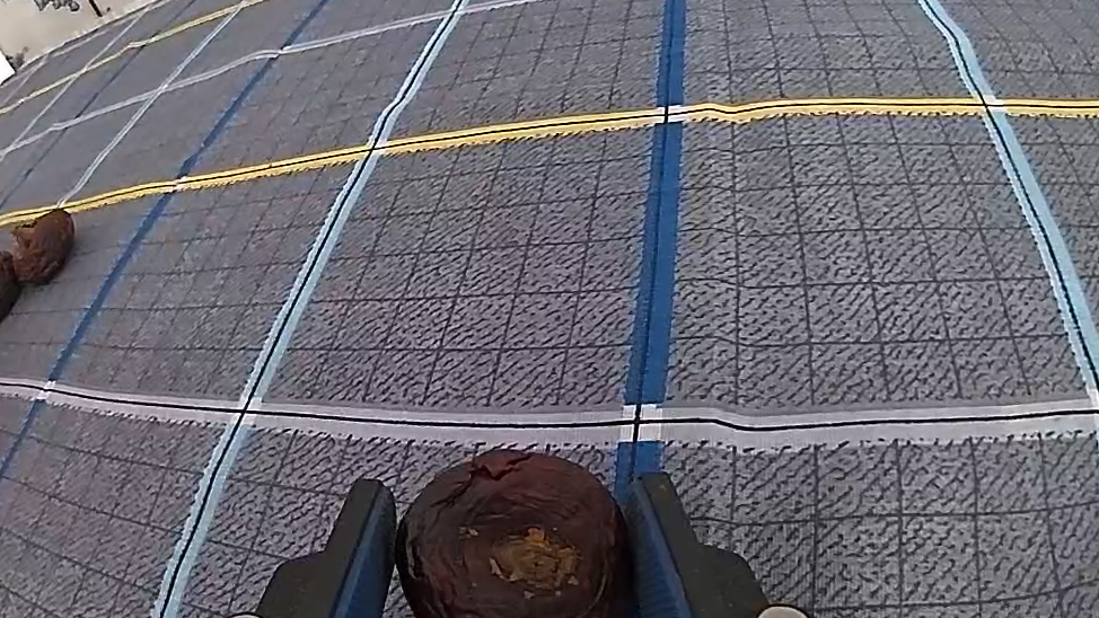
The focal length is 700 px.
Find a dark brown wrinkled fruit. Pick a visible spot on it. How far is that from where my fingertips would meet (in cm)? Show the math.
Where the fingertips would meet: pixel (518, 511), depth ≈ 12.9 cm
Dark brown wrinkled fruit: pixel (512, 548), depth ≈ 10.4 cm
Forward = object depth - fingertip depth = 10.4 - 12.9 = -2.5 cm
Right of the fingertips ≈ -0.1 cm
Down from the fingertips ≈ -0.1 cm
Distance = sqrt(forward^2 + right^2 + down^2) = sqrt((-2.5)^2 + (-0.1)^2 + (-0.1)^2) = 2.5 cm
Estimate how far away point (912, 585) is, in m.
0.100
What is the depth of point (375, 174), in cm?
22.7
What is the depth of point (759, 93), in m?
0.198
